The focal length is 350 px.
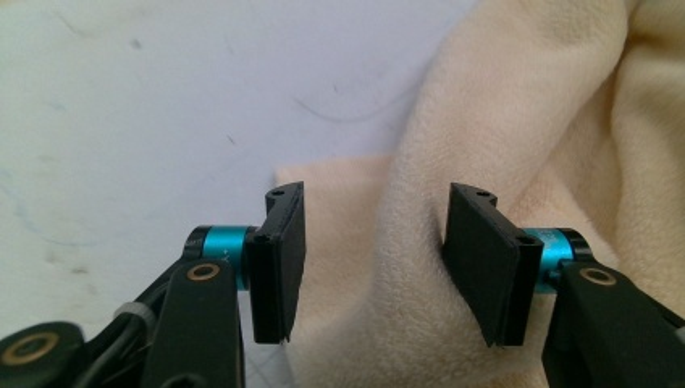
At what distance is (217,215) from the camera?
0.505ft

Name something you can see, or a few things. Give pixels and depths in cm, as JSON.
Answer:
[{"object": "towel", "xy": [420, 243], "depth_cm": 9.7}]

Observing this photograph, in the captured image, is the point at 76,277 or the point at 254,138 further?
the point at 254,138

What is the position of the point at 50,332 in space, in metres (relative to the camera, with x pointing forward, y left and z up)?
(0.057, 0.047, -0.022)

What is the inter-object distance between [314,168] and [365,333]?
0.096m

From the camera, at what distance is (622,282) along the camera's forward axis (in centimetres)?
6.7

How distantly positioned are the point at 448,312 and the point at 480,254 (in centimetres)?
1.8

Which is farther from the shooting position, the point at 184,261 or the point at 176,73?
the point at 176,73

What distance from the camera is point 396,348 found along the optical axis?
0.283 ft

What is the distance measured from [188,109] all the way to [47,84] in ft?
0.266

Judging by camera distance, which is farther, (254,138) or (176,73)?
(176,73)

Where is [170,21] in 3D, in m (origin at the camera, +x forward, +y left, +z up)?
(0.224, 0.111, 0.111)

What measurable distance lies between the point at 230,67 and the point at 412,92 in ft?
0.351

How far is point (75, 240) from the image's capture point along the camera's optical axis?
0.145 metres

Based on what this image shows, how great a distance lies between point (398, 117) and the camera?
18.9cm

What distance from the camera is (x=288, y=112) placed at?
0.187 m

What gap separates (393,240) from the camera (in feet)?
0.314

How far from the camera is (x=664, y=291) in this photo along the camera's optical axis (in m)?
0.098
